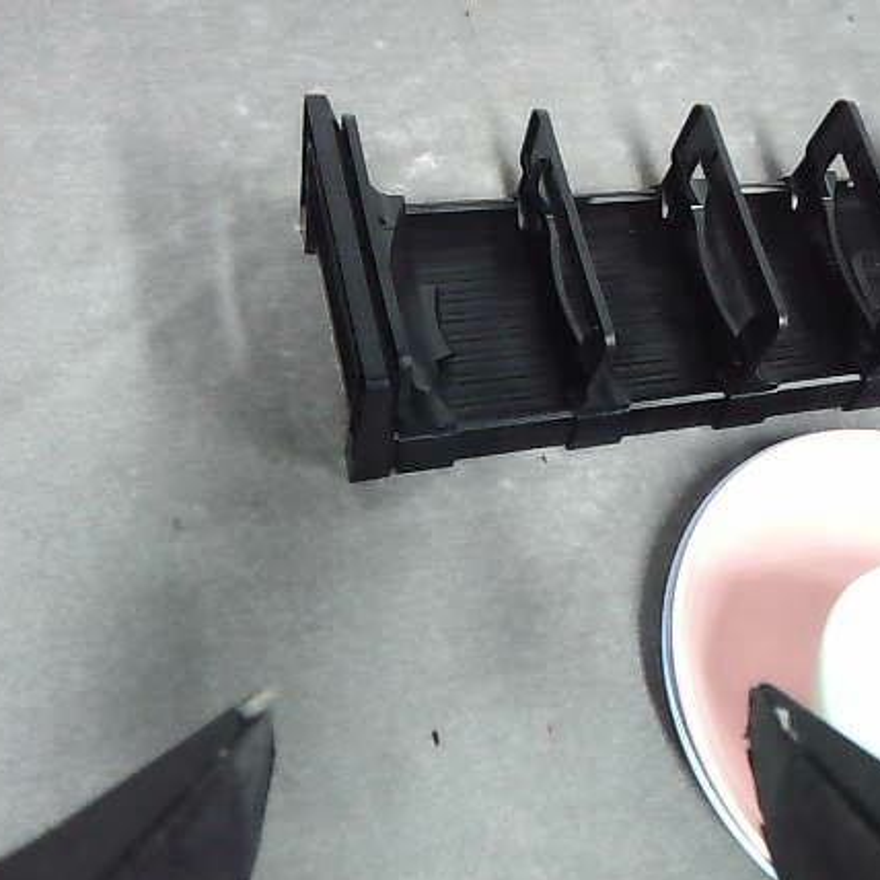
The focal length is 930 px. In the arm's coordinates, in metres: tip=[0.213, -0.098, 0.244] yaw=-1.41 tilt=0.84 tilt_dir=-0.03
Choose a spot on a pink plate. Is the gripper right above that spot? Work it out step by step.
Pink plate: at (823, 508)
Going straight down, the gripper lands at: (385, 867)
Error right in the image ≈ 0.180 m
Error up in the image ≈ 0.148 m
Image right, in the arm's axes = (cos(yaw), sin(yaw)) = (cos(-1.41), sin(-1.41)) = (0.160, -0.987)
Image up, in the arm's axes = (-sin(yaw), cos(yaw)) = (0.987, 0.160)
Move = error right · image right + error up · image up = 0.180 · (0.160, -0.987) + 0.148 · (0.987, 0.160) = (0.175, -0.154) m
Target = tip + move = (0.213, -0.098) + (0.175, -0.154) = (0.388, -0.252) m
Length of the move = √(0.175² + (-0.154)²) = 0.233 m
Lined up (within 0.02 m)? 0.233 ≥ 0.02, so no
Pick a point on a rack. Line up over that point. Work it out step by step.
Rack: at (541, 317)
Going straight down, the gripper lands at: (385, 867)
Error right in the image ≈ 0.052 m
Error up in the image ≈ 0.223 m
Image right, in the arm's axes = (cos(yaw), sin(yaw)) = (cos(-1.41), sin(-1.41)) = (0.160, -0.987)
Image up, in the arm's axes = (-sin(yaw), cos(yaw)) = (0.987, 0.160)
Move = error right · image right + error up · image up = 0.052 · (0.160, -0.987) + 0.223 · (0.987, 0.160) = (0.228, -0.016) m
Target = tip + move = (0.213, -0.098) + (0.228, -0.016) = (0.441, -0.114) m
Length of the move = √(0.228² + (-0.016)²) = 0.229 m
Already lined up (within 0.02 m)? 0.229 ≥ 0.02, so no
